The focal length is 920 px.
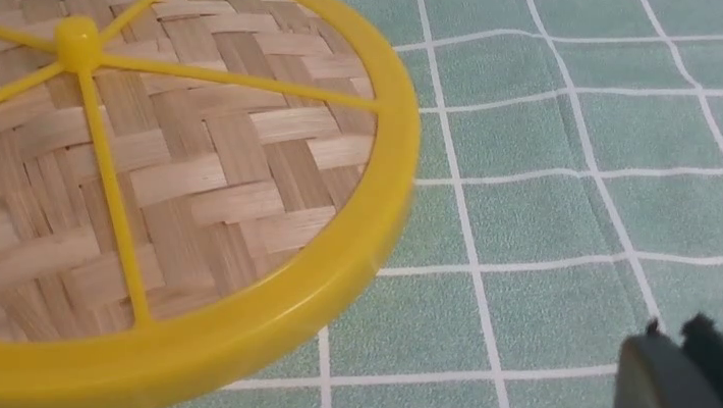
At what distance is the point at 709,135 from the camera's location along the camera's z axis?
0.319 m

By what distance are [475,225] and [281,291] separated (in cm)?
7.4

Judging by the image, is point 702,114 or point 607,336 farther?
point 702,114

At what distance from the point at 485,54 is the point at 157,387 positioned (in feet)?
0.606

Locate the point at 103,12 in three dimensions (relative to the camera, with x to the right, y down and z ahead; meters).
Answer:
(-0.090, -0.066, 0.314)

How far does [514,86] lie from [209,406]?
0.544 feet

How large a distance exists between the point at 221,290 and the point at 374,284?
0.051 metres

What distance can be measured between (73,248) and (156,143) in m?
0.042

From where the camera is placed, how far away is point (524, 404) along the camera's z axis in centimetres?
24.2

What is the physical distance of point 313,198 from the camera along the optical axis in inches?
10.21

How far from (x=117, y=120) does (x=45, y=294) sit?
0.208 ft

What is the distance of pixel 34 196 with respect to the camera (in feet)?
0.829

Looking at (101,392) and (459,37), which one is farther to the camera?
(459,37)

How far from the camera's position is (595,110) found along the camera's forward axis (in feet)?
1.071

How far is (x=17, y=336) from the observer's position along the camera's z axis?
0.743 feet

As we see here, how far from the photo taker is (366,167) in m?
0.270

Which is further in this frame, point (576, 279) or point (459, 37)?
point (459, 37)

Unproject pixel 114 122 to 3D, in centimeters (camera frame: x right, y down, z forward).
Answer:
(-7.4, -2.4, 27.3)

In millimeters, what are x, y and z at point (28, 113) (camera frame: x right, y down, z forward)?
(-102, -27, 276)

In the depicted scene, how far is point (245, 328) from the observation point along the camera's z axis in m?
0.232

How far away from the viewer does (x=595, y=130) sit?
31.9 cm
